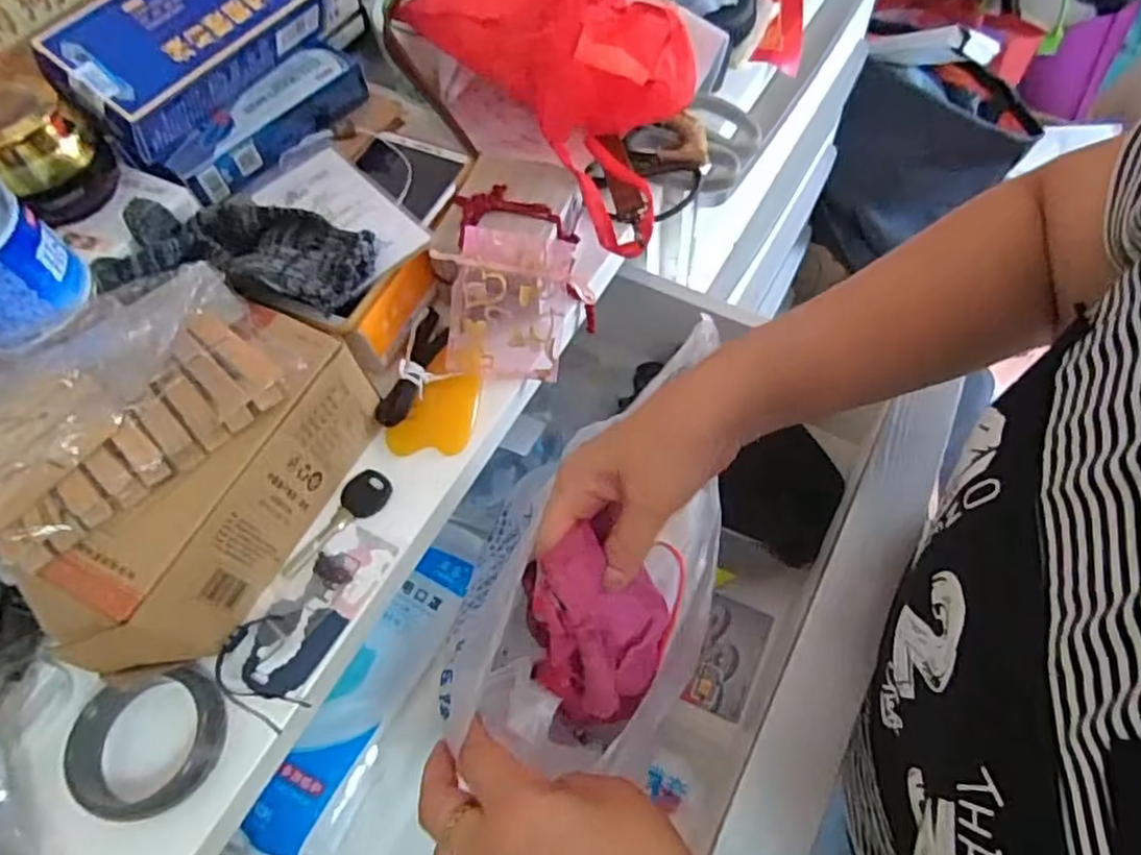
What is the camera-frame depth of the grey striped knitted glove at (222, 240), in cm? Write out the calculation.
Edges: (92, 262), (363, 292)
Actual size across the view ≈ 15.3 cm
Apparent size = √((363 − 92)² + (292 − 262)²) = 273 px
Focal length ≈ 690 px
Depth = focal length × actual size ÷ apparent size = 690 × 15.3 ÷ 273 = 38.7 cm
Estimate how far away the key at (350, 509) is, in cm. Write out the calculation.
Edges: (280, 573), (392, 488)
Actual size across the view ≈ 8.1 cm
Apparent size = √((392 − 280)² + (573 − 488)²) = 141 px
Depth = focal length × actual size ÷ apparent size = 690 × 8.1 ÷ 141 = 39.6 cm
